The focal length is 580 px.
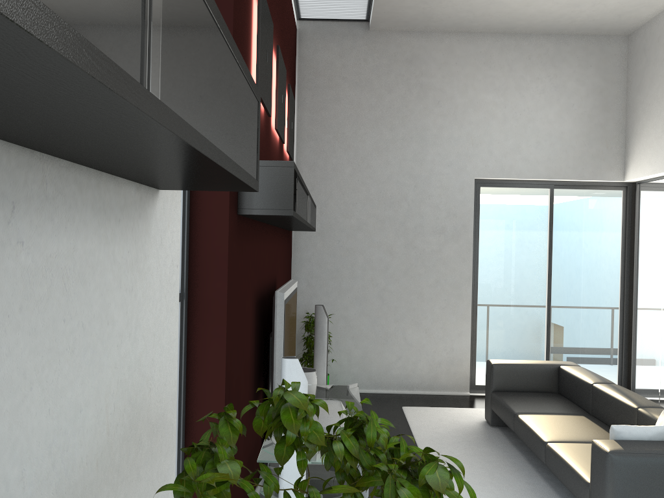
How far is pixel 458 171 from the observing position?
23.4ft

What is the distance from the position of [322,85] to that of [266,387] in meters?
4.02

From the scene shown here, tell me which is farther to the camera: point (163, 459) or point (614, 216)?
point (614, 216)

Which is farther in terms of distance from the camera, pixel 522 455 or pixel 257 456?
pixel 522 455

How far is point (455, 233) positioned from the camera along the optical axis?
7146mm

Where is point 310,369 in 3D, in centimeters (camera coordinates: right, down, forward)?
(-22, 125, 595)

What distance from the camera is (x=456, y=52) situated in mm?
7133

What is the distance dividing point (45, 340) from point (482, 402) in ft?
21.0

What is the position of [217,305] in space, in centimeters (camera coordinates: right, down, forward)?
(-58, 29, 292)

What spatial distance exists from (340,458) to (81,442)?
0.57 m

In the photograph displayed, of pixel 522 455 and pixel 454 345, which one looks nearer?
pixel 522 455

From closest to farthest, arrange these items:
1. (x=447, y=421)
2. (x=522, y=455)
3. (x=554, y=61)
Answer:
(x=522, y=455) < (x=447, y=421) < (x=554, y=61)

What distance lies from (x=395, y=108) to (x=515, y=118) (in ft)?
4.90

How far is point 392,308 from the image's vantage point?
23.5 ft

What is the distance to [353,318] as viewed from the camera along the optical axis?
716 centimetres

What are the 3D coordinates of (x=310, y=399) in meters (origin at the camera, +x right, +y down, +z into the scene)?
(-0.05, 0.34, 1.31)

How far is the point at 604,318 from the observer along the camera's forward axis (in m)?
7.27

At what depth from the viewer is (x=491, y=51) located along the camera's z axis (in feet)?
23.4

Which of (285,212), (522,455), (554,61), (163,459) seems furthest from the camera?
(554,61)

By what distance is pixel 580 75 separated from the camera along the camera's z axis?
7125mm

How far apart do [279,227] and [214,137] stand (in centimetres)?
444

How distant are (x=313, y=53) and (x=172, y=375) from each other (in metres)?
5.94

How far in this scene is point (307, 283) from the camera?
7.16 m
